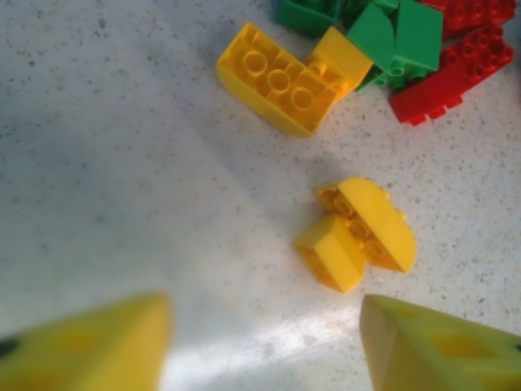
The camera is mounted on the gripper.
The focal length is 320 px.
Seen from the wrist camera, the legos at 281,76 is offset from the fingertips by 0.3 inches right.
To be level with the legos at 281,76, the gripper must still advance 4.6 inches.
